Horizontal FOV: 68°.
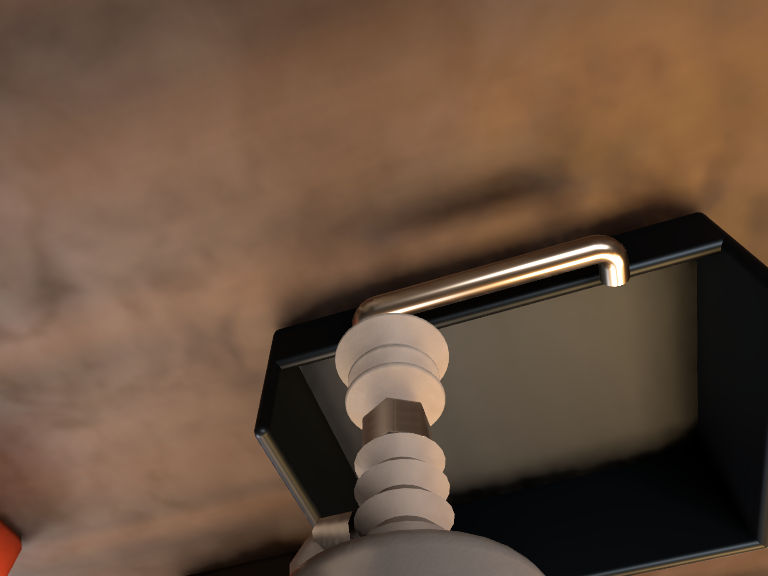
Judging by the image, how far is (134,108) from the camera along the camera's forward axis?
0.191m

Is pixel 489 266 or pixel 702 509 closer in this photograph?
pixel 489 266

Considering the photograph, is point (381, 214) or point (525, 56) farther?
point (381, 214)

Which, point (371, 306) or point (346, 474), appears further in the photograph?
point (346, 474)

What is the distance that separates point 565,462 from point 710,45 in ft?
0.643

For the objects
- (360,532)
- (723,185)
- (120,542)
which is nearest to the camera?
(360,532)

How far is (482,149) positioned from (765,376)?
0.412 feet

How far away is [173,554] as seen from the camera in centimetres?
32.8

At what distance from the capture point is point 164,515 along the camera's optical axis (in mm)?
308

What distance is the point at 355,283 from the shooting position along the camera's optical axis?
23.2 centimetres

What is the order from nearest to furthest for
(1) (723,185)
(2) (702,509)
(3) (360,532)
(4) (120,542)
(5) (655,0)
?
(3) (360,532) < (5) (655,0) < (1) (723,185) < (2) (702,509) < (4) (120,542)

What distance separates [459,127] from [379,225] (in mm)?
47

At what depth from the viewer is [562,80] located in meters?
0.191

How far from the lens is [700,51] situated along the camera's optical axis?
0.188 m

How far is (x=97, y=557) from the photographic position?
0.327 metres

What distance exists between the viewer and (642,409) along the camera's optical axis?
267 millimetres

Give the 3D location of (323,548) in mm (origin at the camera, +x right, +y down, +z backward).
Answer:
(-9, 41, -88)

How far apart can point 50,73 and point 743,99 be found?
0.234 meters

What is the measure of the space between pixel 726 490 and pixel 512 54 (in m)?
0.219

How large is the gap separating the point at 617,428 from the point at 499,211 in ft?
0.433

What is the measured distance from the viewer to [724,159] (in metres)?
0.209

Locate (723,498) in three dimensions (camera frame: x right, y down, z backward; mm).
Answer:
(157, 97, -261)

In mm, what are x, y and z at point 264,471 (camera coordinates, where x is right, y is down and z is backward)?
(-62, 95, -292)
